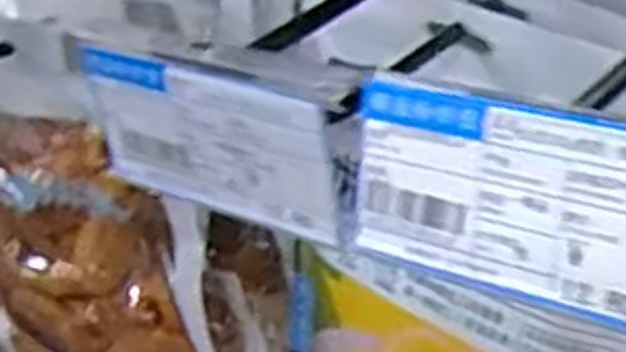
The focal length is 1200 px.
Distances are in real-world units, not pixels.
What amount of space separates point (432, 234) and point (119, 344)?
273mm

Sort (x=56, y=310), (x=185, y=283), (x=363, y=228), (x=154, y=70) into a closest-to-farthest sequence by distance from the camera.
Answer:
(x=363, y=228)
(x=154, y=70)
(x=185, y=283)
(x=56, y=310)

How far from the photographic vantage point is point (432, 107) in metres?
0.250

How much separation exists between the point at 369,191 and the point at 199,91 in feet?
0.179

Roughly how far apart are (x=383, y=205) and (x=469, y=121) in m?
0.028

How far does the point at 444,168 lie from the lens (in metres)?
0.249

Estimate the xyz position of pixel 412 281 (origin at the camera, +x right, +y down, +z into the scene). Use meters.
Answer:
(0.034, 0.036, 0.413)

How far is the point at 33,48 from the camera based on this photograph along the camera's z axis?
0.449 metres

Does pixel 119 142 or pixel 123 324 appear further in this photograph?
pixel 123 324

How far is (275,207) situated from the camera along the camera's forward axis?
292mm

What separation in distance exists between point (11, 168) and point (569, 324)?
0.227 metres

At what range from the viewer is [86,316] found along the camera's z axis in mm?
496

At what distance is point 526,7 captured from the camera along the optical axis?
387mm

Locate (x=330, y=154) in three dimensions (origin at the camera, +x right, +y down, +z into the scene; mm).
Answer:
(4, -5, 273)

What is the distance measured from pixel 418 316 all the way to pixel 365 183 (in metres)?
0.163

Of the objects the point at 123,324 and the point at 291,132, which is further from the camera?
the point at 123,324

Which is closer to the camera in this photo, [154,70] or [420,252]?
[420,252]

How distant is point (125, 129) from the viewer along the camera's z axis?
1.045 ft

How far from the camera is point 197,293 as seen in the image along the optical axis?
45.3 cm

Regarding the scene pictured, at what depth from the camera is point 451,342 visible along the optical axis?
1.332 ft

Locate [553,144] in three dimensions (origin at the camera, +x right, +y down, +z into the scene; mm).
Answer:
(46, -6, 231)

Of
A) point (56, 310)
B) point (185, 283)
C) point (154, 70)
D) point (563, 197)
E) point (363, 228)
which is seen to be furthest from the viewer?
point (56, 310)

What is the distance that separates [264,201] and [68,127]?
0.626 ft
